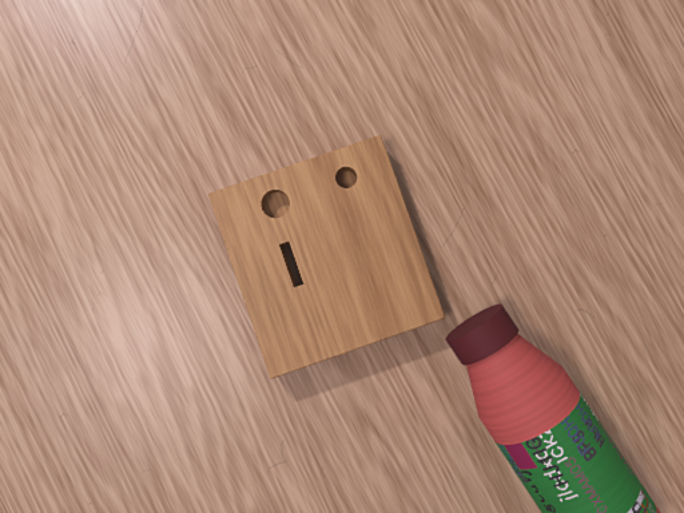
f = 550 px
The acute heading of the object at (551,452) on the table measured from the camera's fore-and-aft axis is 35 deg.
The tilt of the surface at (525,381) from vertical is 69 deg.
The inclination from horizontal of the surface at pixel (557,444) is 7 deg.
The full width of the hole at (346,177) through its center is 0.010 metres.
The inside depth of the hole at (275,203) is 0.008 metres.
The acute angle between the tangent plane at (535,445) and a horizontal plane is 28 deg.
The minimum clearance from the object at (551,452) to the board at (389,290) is 0.007 metres.
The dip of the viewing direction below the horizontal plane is 87 deg.
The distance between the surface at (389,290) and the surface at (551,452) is 0.096 metres.
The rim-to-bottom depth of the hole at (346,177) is 0.011 metres.
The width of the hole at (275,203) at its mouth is 0.014 metres.
